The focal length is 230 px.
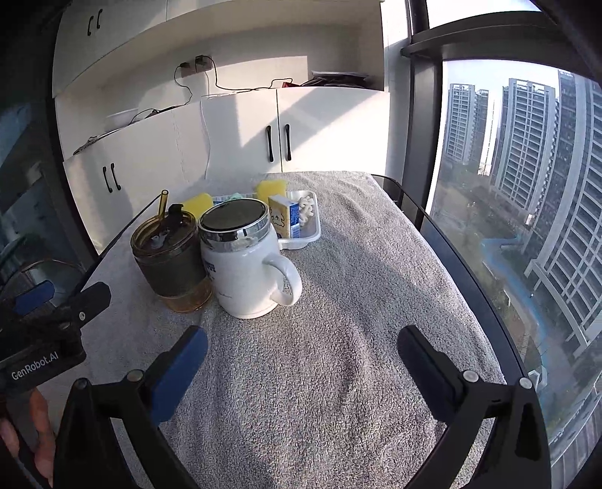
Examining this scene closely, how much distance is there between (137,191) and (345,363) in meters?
1.026

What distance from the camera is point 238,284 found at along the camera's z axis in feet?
0.754

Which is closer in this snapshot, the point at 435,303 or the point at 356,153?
the point at 435,303

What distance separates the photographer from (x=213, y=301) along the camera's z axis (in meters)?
0.289

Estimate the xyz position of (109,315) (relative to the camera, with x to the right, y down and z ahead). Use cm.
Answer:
(-30.4, 8.7, 26.2)

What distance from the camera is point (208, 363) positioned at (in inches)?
8.66

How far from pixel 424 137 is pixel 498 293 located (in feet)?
2.124

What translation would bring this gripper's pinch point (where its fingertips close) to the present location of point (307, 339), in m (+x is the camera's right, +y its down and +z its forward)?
(0.005, 0.049, 0.112)

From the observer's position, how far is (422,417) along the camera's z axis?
16.0 centimetres

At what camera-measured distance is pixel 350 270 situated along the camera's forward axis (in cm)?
33.0

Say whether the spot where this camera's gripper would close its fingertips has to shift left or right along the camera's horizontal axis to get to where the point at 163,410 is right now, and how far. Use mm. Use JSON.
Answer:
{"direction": "left", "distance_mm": 50}

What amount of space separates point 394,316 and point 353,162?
0.661m

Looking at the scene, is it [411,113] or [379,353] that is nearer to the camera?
[379,353]

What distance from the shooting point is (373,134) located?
0.697m

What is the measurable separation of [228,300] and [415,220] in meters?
0.431

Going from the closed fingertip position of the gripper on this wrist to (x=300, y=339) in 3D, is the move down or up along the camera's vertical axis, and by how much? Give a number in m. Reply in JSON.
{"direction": "down", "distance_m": 0.050}

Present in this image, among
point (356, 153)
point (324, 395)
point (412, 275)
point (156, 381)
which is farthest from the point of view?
point (356, 153)

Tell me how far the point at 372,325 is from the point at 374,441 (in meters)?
0.132

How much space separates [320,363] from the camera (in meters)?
0.220

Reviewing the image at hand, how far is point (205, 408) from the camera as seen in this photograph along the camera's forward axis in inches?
7.04

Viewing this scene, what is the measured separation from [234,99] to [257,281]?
27.42 inches

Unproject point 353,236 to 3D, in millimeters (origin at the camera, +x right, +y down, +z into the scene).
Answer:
(90, -43, 398)

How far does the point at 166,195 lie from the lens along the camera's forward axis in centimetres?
20.1

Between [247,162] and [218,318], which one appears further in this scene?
[247,162]

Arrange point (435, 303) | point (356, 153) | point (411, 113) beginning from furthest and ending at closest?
point (356, 153) > point (411, 113) > point (435, 303)

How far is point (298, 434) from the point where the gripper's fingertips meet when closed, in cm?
12.3

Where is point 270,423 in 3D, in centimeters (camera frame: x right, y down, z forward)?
(-2.8, 14.8, 17.1)
